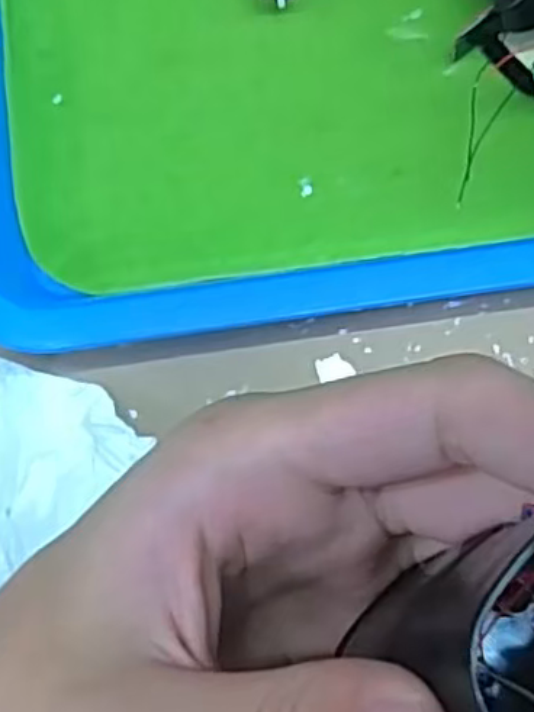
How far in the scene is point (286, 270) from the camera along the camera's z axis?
0.956 feet

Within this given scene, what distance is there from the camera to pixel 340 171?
0.989 ft

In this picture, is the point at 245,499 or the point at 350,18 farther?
the point at 350,18

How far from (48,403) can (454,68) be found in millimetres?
180

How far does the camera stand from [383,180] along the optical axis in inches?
11.81

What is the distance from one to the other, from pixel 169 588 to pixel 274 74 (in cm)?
20.8

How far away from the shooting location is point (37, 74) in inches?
11.95

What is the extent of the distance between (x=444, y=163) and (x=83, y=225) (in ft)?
0.41

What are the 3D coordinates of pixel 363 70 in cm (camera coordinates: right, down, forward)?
(3.4, -10.1, 30.8)

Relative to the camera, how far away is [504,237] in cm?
29.2

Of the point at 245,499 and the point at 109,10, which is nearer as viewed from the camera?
the point at 245,499

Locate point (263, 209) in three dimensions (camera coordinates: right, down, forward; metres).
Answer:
(-0.001, -0.050, 0.298)

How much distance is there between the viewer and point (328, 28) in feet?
1.01

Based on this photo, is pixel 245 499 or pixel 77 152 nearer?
pixel 245 499

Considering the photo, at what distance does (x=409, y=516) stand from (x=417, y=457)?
27 mm

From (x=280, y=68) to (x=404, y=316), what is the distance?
98 millimetres

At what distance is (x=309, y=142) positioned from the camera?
11.94 inches

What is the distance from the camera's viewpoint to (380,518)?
0.16 meters

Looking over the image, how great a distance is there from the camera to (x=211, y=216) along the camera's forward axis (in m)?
0.30

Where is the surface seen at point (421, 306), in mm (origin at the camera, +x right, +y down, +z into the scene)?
(52, -17, 295)

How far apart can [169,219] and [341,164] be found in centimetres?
6.2
